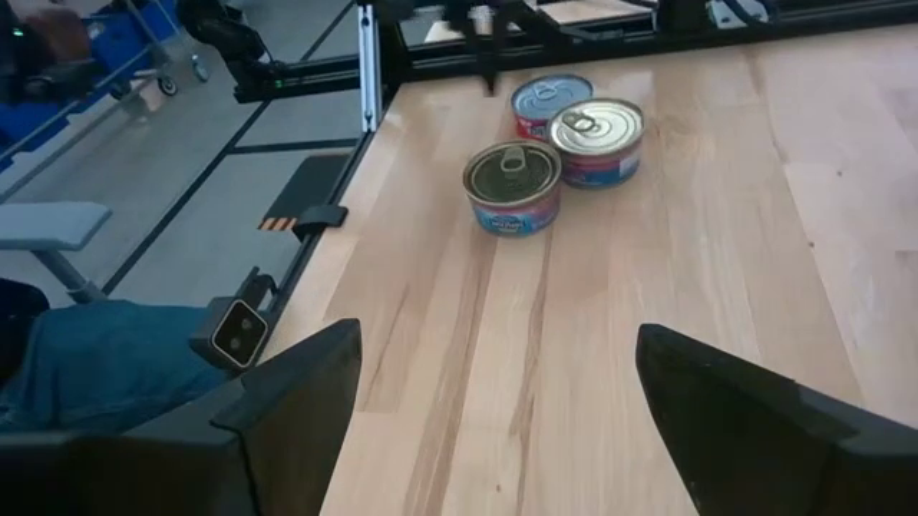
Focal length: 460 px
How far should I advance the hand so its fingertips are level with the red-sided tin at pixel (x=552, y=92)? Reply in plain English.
Around 41.2 cm to go.
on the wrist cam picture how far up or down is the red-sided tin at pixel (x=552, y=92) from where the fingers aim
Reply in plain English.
5.0 cm up in the tool frame.
